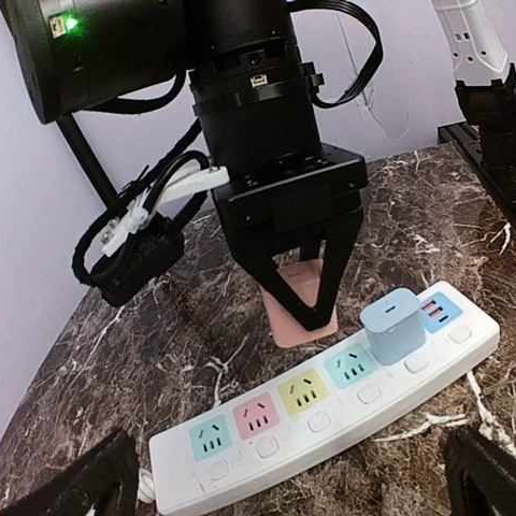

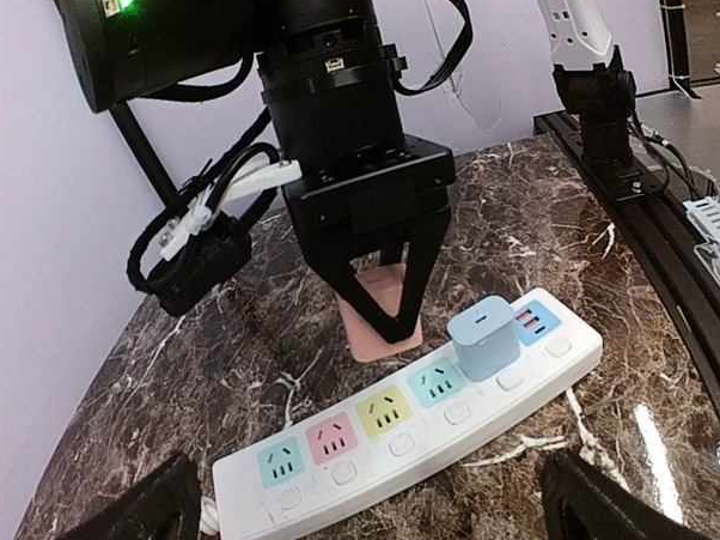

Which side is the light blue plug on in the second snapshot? right
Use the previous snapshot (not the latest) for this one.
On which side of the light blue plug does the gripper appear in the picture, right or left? left
